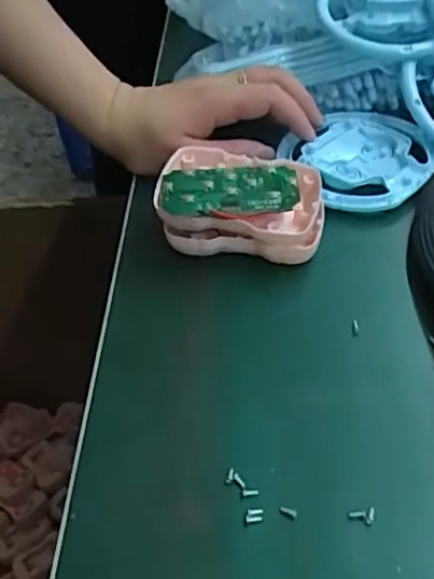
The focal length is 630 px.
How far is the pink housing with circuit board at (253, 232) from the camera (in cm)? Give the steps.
Endpoints: (153, 198), (325, 213)
Actual size ≈ 10.0 cm
Size in the image = √((325 − 153)² + (213 − 198)²) = 173 px
Depth = focal length × actual size / size in the image = 630 × 10.0 / 173 = 36.4 cm
